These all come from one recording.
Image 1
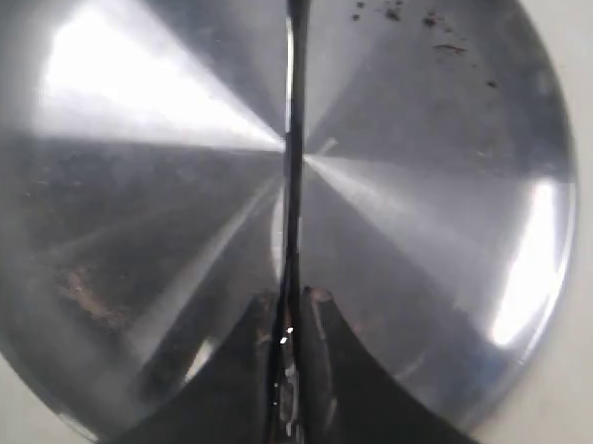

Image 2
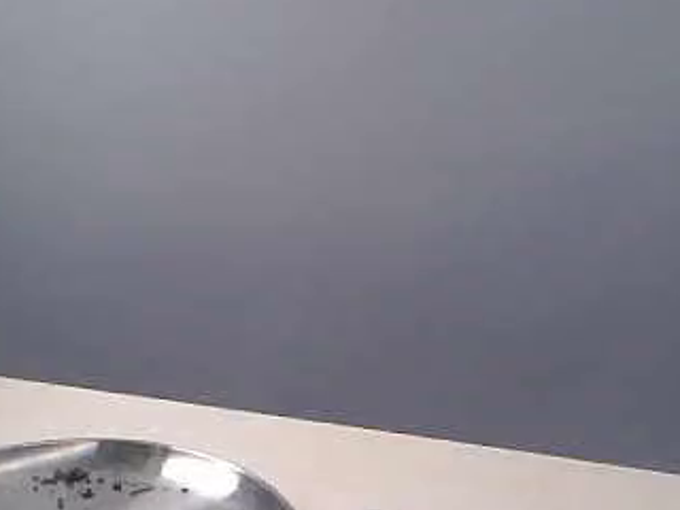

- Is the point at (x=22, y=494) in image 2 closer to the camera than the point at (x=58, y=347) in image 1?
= no
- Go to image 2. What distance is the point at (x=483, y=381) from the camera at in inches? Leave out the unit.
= 37.0
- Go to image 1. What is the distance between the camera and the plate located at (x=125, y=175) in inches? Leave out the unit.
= 7.9
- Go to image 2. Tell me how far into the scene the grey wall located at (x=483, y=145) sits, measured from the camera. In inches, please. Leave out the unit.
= 35.5
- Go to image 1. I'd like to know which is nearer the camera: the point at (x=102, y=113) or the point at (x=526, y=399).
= point at (x=102, y=113)
